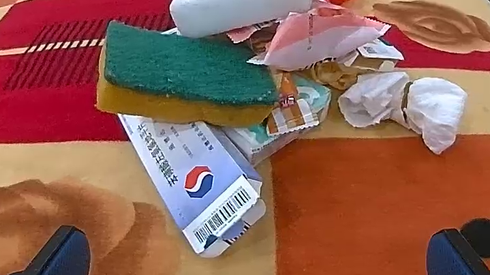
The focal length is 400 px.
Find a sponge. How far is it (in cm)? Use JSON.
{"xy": [167, 77], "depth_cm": 20.6}
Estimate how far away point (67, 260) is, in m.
0.096
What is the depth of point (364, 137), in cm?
27.2
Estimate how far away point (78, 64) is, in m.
0.334
